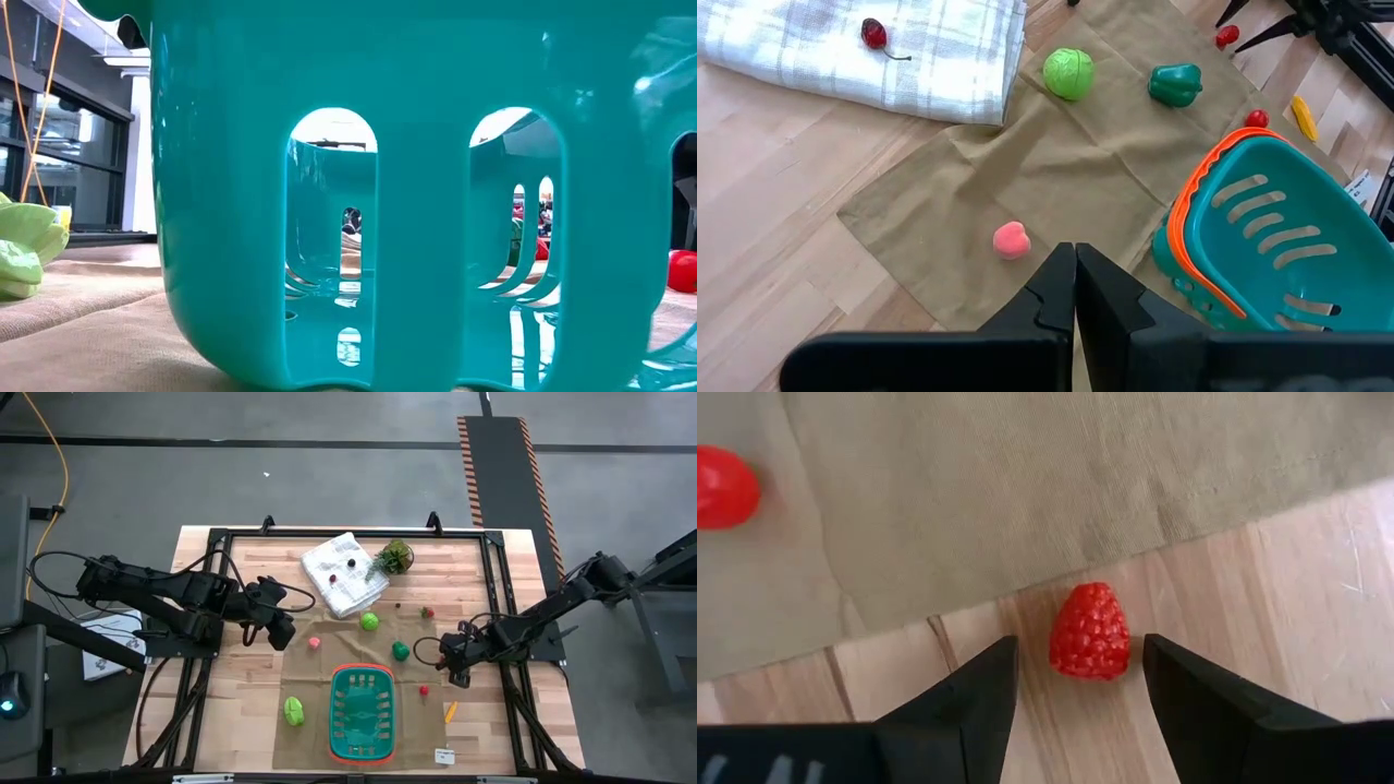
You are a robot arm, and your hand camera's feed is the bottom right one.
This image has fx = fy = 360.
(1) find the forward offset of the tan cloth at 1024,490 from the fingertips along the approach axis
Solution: 0.022m
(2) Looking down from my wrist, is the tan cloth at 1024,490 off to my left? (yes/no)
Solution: Yes
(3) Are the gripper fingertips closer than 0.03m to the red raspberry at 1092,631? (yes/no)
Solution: Yes
